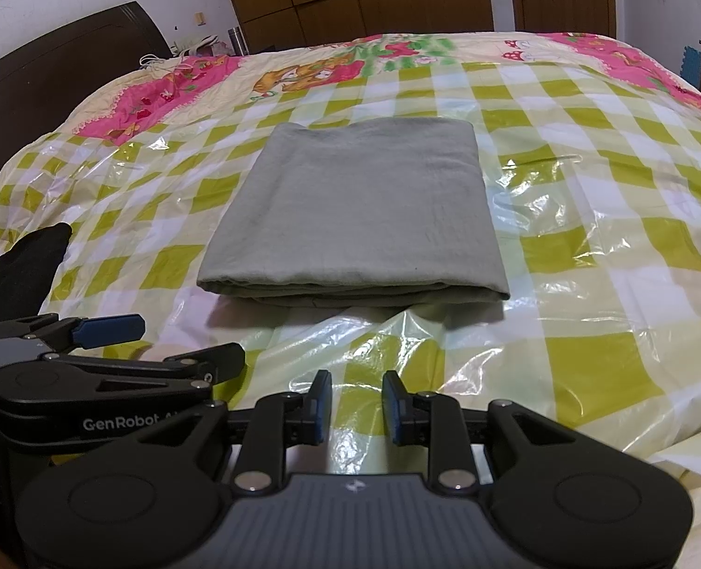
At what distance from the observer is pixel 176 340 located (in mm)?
236

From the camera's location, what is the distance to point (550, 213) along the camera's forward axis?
24.1 centimetres

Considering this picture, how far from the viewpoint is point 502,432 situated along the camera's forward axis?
0.072 meters

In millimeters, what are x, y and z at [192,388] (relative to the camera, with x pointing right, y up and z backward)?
(-57, -37, -110)

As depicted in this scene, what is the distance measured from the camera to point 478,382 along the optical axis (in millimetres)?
164

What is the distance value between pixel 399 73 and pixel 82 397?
0.645m

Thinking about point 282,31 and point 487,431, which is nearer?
point 487,431

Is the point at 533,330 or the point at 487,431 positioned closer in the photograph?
the point at 487,431

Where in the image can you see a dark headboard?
(56, 63)

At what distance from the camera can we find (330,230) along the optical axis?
0.239 m

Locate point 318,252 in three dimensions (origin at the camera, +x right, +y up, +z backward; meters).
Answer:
(-0.020, 0.020, -0.220)

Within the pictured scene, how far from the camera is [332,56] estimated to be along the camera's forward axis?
0.898 metres

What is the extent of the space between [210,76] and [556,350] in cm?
134.9

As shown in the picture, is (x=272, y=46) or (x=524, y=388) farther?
(x=272, y=46)

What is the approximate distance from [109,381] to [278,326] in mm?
132

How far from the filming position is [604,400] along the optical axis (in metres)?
0.126

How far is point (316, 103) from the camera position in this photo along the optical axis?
0.518 metres

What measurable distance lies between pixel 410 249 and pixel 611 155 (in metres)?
0.263
